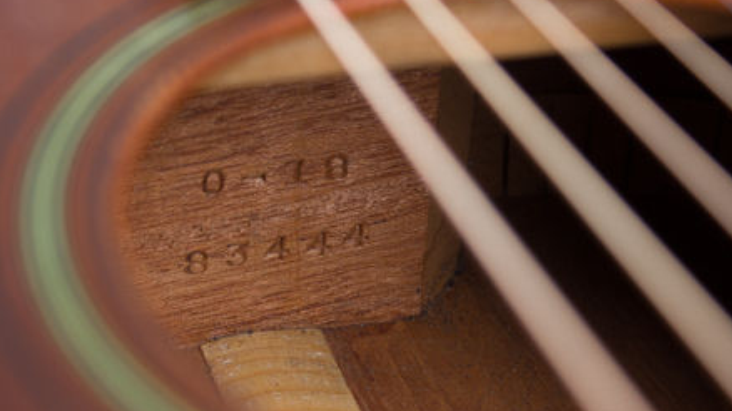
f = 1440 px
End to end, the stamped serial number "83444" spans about 2.5cm.
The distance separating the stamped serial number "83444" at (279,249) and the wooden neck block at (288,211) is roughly 0.6cm.
